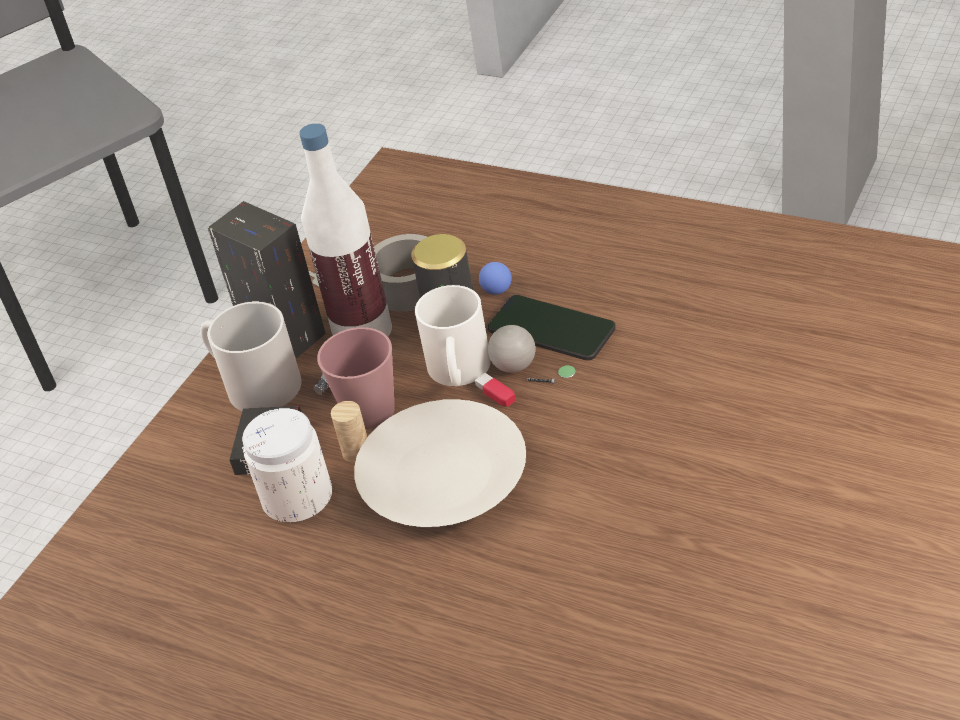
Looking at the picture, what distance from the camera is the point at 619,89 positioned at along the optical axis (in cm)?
343.6

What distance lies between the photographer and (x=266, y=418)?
5.127ft

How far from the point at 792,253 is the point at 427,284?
1.541ft

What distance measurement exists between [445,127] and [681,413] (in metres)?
1.908

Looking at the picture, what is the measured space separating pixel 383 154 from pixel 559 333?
0.503 meters

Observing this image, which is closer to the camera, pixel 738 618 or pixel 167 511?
pixel 738 618

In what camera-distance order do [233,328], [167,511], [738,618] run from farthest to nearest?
1. [233,328]
2. [167,511]
3. [738,618]

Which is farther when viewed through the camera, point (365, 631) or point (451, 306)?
point (451, 306)

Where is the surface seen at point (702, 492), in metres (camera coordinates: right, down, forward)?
(0.239, 0.142, 1.545)

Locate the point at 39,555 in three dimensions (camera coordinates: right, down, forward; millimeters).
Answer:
(-492, 218, 1606)

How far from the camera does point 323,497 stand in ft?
5.207

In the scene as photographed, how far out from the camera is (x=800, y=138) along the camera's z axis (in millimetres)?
2827

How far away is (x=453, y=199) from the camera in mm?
1998

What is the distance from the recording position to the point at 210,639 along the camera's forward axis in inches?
58.53

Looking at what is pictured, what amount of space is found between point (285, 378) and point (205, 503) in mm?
182

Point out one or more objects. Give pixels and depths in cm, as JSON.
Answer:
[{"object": "box", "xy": [268, 269], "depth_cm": 169.5}, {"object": "jar", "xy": [286, 465], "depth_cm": 153.0}]

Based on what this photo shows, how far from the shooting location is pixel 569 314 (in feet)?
5.822

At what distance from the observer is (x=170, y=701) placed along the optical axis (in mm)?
1436
